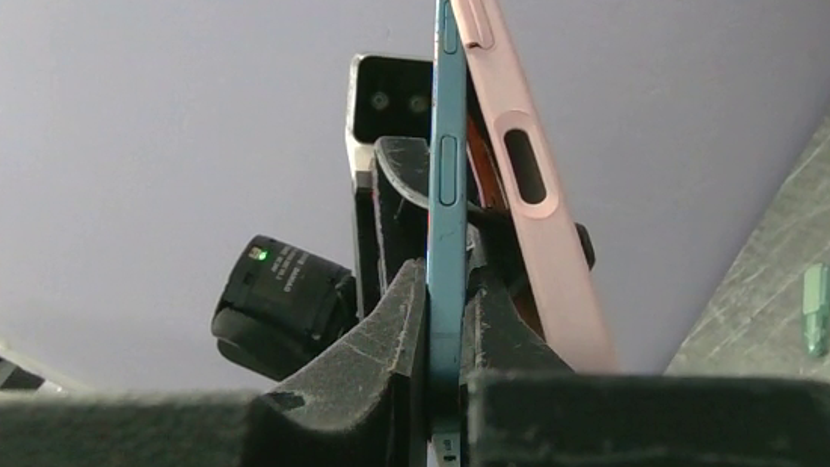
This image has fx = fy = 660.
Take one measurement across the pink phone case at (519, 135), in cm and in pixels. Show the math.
True size ≈ 1.1 cm
Opposite edges: (492, 144), (543, 128)
Size in pixels = √((543 − 492)² + (144 − 128)²) = 53 px
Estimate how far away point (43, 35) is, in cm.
70.0
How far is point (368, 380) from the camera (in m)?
0.082
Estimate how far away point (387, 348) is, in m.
0.094
